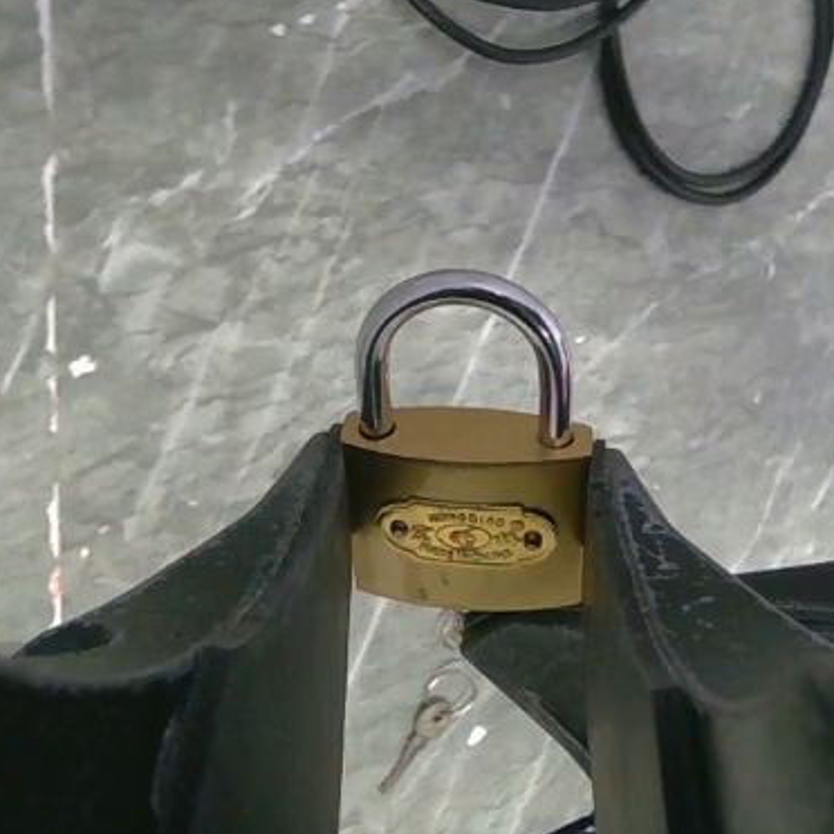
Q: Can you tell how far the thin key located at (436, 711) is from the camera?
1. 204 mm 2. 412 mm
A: 2
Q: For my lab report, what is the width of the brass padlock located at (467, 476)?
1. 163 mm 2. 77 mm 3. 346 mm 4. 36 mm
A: 4
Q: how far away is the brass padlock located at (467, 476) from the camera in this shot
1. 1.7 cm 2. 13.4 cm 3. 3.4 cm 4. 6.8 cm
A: 2
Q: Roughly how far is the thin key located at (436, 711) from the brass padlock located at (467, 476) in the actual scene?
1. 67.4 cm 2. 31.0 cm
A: 2
